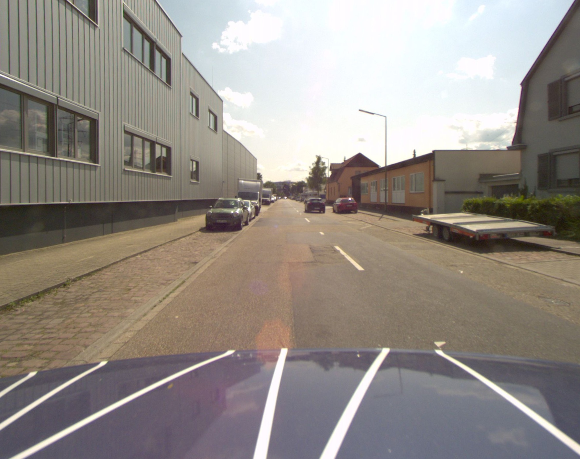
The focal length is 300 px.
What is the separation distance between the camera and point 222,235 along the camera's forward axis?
1364 cm

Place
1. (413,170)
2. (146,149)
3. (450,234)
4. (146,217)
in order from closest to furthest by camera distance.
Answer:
(450,234) → (146,217) → (146,149) → (413,170)

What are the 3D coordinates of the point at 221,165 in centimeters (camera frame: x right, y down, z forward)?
(-672, -621, 2864)

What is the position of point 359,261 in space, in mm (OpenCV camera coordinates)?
(2066, 914, 9265)

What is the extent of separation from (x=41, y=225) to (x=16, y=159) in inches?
79.2

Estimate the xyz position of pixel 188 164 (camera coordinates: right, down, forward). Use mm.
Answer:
(-7059, -4493, 20312)

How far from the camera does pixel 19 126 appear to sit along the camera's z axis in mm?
8493

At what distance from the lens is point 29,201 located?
25.2 ft

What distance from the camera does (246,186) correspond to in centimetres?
2646

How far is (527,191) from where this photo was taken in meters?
15.0

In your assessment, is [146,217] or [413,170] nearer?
[146,217]

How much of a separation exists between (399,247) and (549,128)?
362 inches

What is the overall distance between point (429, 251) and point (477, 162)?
1048 centimetres

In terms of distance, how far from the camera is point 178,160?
16804 millimetres

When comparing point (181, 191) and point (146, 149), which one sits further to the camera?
point (181, 191)

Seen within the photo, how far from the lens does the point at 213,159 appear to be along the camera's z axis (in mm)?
25905

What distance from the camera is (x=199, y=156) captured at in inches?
879

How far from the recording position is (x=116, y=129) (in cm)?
1098

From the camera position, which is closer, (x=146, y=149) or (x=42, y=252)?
(x=42, y=252)

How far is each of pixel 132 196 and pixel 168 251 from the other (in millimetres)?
4407

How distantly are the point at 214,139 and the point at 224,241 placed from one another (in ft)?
55.7

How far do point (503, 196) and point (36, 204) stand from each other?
21.2 m

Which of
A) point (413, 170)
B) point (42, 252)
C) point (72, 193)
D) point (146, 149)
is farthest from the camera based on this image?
point (413, 170)
